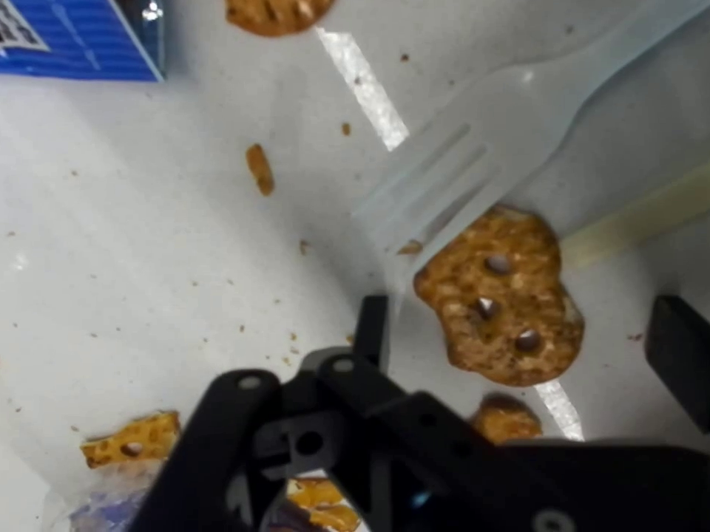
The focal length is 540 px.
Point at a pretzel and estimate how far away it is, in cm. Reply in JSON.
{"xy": [510, 293], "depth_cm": 15.6}
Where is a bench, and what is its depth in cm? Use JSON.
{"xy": [152, 222], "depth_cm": 15.6}
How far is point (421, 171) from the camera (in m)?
0.145
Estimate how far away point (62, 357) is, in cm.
17.6
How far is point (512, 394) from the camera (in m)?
0.173
